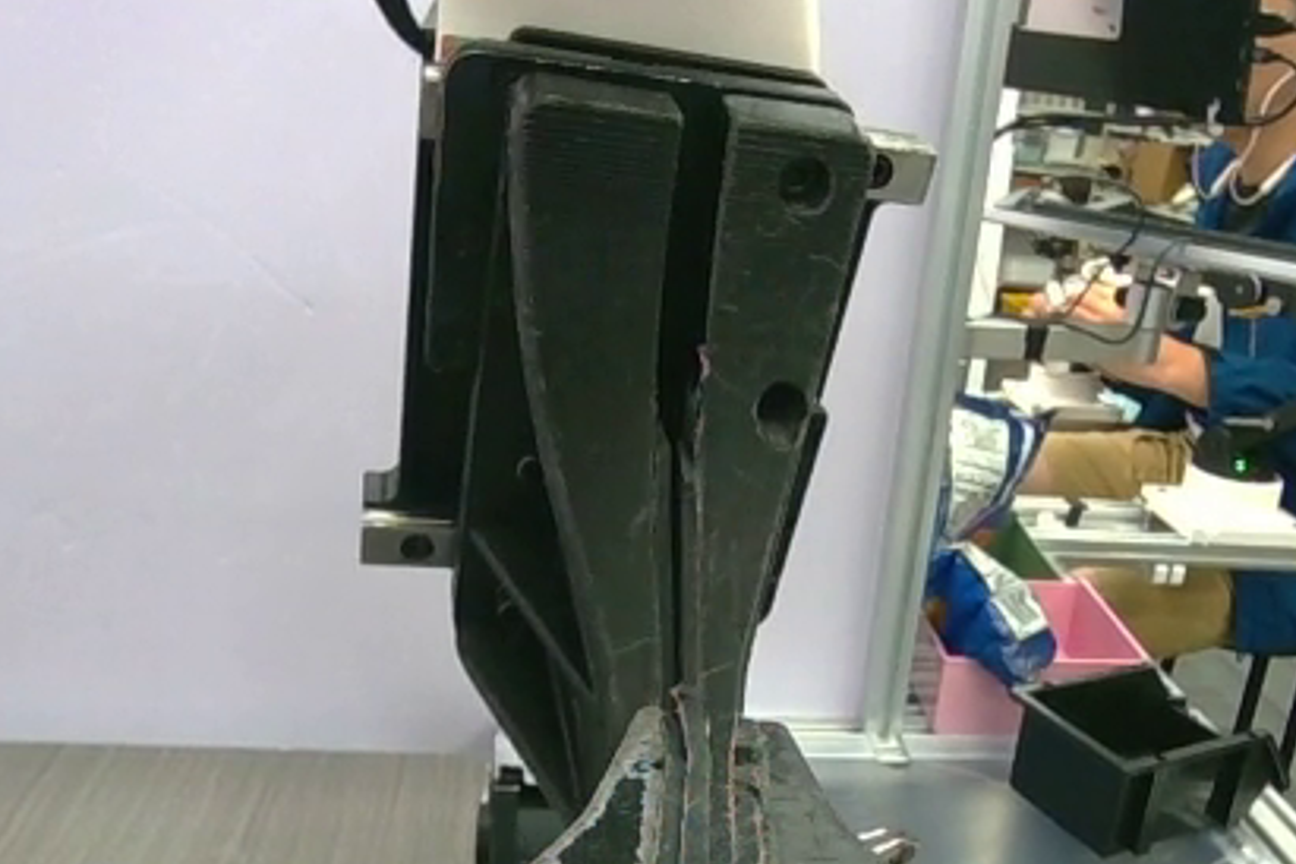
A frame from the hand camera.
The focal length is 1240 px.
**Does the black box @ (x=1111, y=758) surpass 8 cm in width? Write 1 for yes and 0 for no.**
1

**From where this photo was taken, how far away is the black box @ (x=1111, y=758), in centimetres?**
approximately 81.1 cm

